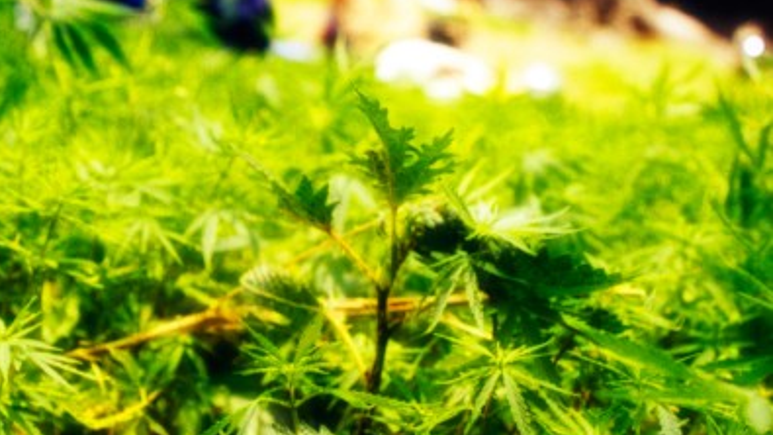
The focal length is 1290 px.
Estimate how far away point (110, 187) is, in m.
1.19
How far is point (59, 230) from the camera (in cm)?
118.9
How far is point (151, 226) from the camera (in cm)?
117.9
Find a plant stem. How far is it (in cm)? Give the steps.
Pixel: (380, 339)
Edges: (374, 392), (384, 287)
Span in the image = √((384 − 374)² + (392 − 287)²) = 105 px
True span ≈ 8.9 cm
Depth = focal length × true span / span in the image = 1290 × 8.9 / 105 = 109.3 cm
